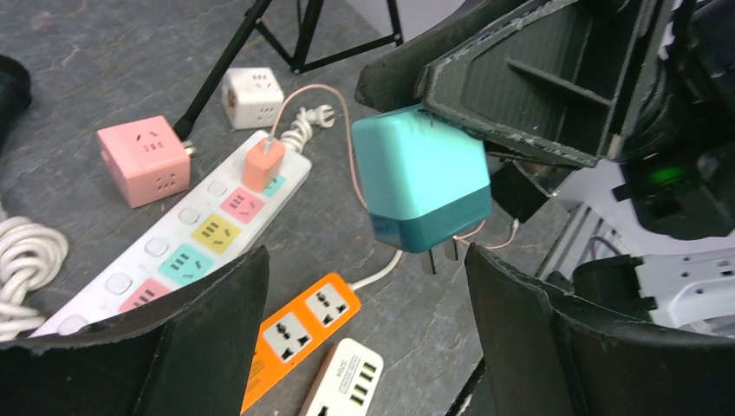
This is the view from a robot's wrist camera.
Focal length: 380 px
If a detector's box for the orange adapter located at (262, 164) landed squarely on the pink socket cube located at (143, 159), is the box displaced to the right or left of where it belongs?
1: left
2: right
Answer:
1: left
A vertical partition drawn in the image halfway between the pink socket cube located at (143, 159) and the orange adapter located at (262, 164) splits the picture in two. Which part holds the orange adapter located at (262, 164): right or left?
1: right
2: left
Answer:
1: right
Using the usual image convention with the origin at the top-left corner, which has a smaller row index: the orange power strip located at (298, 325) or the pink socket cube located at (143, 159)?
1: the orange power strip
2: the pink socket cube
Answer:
2: the pink socket cube
